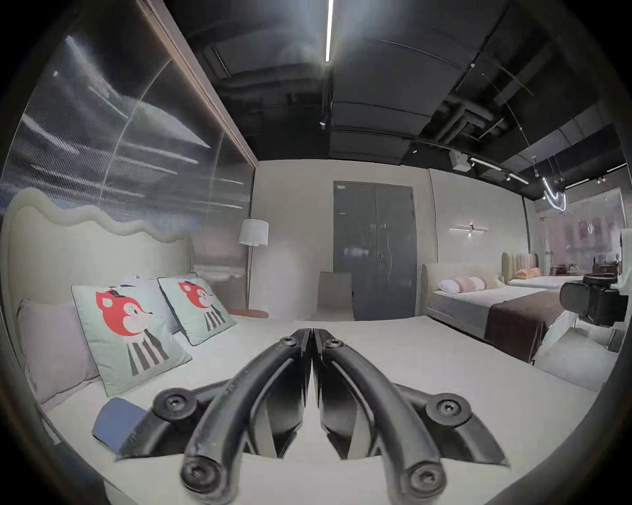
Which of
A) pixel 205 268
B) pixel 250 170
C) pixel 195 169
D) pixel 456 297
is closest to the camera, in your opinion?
pixel 195 169

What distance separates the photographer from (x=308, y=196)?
297.8 centimetres

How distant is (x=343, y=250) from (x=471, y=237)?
8.705 feet

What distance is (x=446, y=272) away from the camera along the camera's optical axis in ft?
8.662

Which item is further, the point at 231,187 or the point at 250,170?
the point at 250,170

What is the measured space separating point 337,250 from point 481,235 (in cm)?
310.4

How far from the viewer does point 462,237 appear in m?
2.883

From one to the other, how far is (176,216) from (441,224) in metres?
3.814

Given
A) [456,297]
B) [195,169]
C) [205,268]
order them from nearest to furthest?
1. [195,169]
2. [205,268]
3. [456,297]

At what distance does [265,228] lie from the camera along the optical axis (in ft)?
7.396

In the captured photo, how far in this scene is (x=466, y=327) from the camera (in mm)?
1632

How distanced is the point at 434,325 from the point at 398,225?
7.201 ft

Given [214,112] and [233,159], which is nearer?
[214,112]

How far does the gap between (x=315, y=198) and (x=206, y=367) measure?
279.3 centimetres

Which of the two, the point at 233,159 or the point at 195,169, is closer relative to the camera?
the point at 195,169

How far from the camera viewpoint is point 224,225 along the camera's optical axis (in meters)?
2.127

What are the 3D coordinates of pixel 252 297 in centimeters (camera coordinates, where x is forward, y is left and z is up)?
(277.3, 101.1, -71.2)

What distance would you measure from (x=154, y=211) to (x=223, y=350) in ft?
3.485

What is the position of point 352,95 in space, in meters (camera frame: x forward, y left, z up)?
(1.578, -0.400, 1.754)

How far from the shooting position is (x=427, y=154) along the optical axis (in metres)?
3.064

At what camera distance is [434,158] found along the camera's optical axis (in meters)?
3.060

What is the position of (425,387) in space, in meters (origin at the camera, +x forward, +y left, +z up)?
(0.452, -0.365, -0.457)

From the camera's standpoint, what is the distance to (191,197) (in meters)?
1.432
